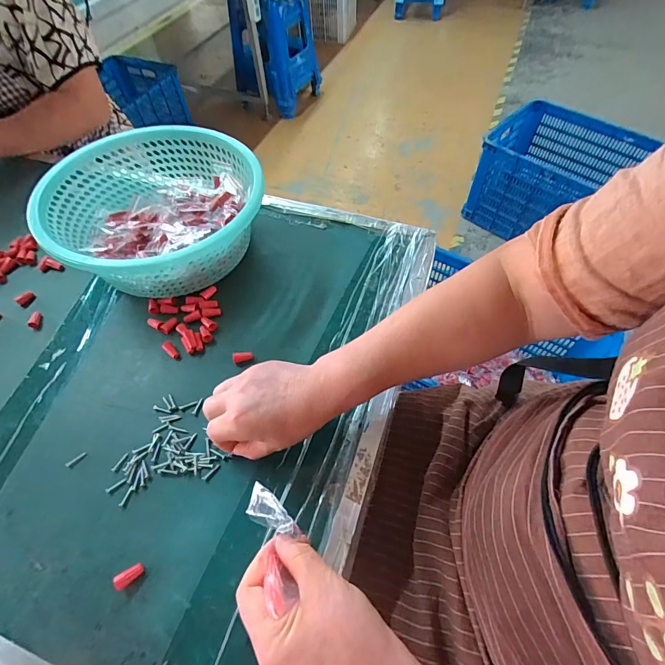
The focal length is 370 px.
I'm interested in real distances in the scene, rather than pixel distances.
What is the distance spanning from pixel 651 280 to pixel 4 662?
0.570m

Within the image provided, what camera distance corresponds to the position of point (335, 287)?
497mm

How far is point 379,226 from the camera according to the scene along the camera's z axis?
21.76 inches

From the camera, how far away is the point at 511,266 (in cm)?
30.7

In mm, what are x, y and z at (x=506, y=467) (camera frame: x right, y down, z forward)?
(146, 114, 312)

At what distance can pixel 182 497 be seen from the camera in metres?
0.368

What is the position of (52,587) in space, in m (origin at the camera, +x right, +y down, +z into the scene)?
(-0.253, 0.230, 0.336)

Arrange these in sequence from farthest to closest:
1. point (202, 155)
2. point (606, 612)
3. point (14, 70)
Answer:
point (14, 70) > point (202, 155) > point (606, 612)

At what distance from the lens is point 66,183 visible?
495 mm

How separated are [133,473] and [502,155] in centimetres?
154.5

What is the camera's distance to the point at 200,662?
30.1 centimetres

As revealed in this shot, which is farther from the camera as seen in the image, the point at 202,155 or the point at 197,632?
the point at 202,155

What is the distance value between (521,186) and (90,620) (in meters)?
1.677

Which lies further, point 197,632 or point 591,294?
point 197,632

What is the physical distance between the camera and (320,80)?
2133mm

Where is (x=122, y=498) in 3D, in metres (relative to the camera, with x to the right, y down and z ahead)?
(-0.208, 0.165, 0.370)

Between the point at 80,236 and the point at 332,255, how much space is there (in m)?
0.342

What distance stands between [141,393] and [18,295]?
265 mm

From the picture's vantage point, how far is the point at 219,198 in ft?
1.668

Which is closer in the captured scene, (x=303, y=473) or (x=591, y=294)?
(x=591, y=294)

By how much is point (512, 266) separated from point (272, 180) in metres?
1.742

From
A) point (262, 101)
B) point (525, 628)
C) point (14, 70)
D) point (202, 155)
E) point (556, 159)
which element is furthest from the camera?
point (262, 101)

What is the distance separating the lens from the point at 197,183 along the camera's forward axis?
0.578 metres
